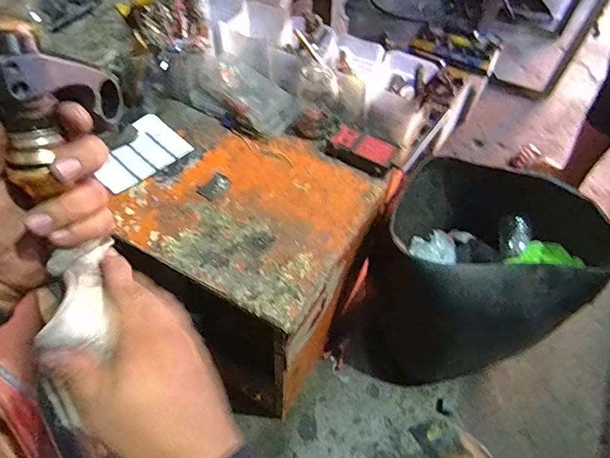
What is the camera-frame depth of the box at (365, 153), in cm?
70.6
